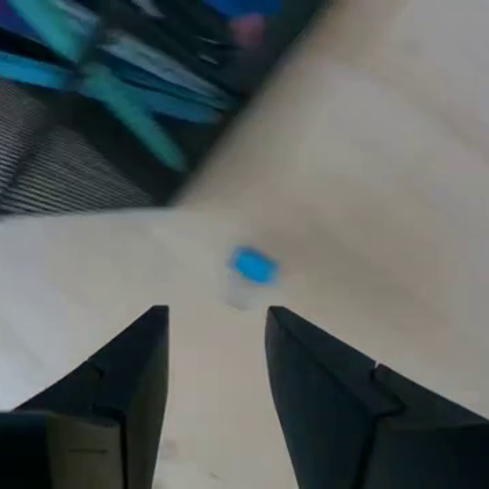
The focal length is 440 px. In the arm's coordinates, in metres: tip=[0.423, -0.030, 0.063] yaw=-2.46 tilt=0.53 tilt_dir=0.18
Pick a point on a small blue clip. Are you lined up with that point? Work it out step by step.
Small blue clip: pixel (253, 266)
Spot straight below the gripper: (283, 283)
Gap right in the image ~ -0.011 m
Gap up in the image ~ 0.006 m
Image right, in the arm's axes = (cos(yaw), sin(yaw)) = (cos(-2.46), sin(-2.46)) = (-0.777, -0.630)
Image up, in the arm's axes = (-sin(yaw), cos(yaw)) = (0.630, -0.777)
Move = gap right * image right + gap up * image up = -0.011 * (-0.777, -0.630) + 0.006 * (0.630, -0.777) = (0.012, 0.002) m
Target = tip + move = (0.423, -0.030) + (0.012, 0.002) = (0.435, -0.028) m
Distance to move = sqrt(0.012**2 + 0.002**2) = 0.012 m
Lined up (within 0.02 m)? 0.012 < 0.02, so yes
